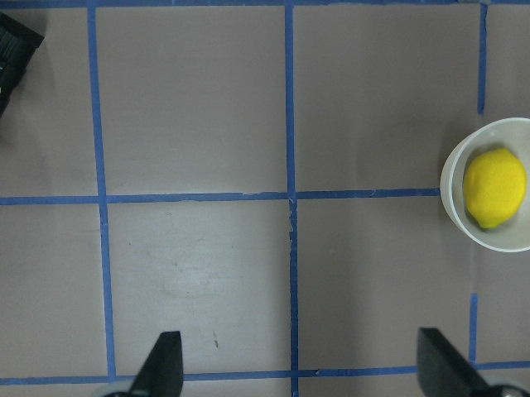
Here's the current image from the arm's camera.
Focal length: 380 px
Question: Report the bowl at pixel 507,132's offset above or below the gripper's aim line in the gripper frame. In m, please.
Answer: 0.106 m up

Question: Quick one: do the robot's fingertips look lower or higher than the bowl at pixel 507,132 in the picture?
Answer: lower

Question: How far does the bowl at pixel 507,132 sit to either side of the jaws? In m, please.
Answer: 0.273 m to the right

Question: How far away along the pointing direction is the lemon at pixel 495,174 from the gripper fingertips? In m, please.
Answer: 0.289 m

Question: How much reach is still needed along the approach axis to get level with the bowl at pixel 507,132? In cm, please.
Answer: 30.5 cm

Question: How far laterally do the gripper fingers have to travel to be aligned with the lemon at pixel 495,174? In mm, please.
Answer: 252 mm to the right

